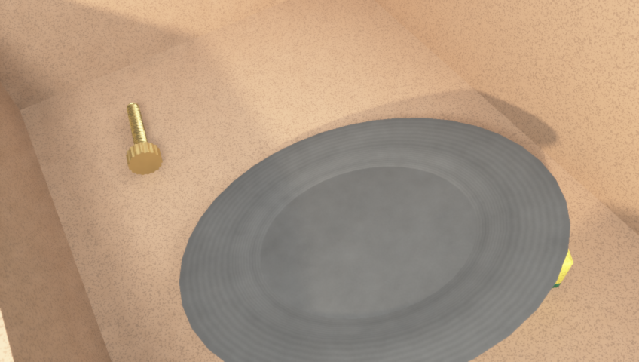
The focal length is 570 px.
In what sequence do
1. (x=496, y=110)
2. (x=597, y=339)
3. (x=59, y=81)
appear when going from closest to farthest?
(x=597, y=339) < (x=496, y=110) < (x=59, y=81)

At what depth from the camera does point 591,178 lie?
17.58 inches

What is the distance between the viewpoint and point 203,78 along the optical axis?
56.7 centimetres

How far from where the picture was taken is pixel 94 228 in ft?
1.531

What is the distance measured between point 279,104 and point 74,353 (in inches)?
11.62

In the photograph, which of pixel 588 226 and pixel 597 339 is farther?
pixel 588 226

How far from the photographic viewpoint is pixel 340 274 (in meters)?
0.370

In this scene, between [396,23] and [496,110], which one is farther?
[396,23]

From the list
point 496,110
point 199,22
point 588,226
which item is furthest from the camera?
point 199,22

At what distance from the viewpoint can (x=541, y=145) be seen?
48.3 cm

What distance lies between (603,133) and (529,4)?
0.110 meters

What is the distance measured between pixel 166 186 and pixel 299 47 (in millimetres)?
205

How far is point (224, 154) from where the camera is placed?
0.505m

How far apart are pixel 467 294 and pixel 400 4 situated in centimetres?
35.5

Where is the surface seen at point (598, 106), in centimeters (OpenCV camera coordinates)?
(20.1, -5.3, 40.7)

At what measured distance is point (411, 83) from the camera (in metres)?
0.543

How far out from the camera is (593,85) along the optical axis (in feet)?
1.319

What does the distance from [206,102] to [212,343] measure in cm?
27.5

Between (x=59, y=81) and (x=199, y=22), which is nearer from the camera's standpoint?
(x=59, y=81)

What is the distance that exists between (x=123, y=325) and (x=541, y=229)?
0.975 ft

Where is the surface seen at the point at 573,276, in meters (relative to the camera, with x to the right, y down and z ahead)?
(0.185, 0.070, 0.413)

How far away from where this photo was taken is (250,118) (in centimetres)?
53.0

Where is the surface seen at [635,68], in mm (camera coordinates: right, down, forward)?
(204, -73, 364)
